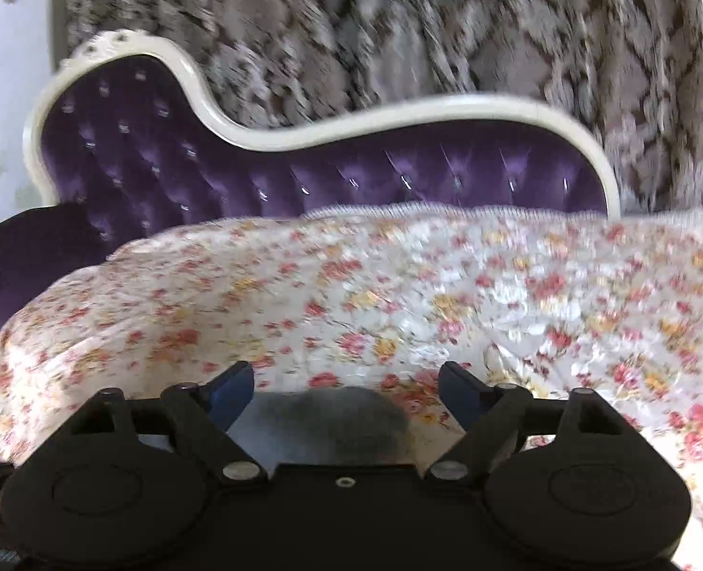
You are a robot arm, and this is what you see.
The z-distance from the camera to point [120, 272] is 20 inches.
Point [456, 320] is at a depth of 12 inches.
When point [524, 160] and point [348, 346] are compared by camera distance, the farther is point [524, 160].
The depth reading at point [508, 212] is 20 inches.
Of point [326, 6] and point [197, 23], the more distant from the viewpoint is point [197, 23].
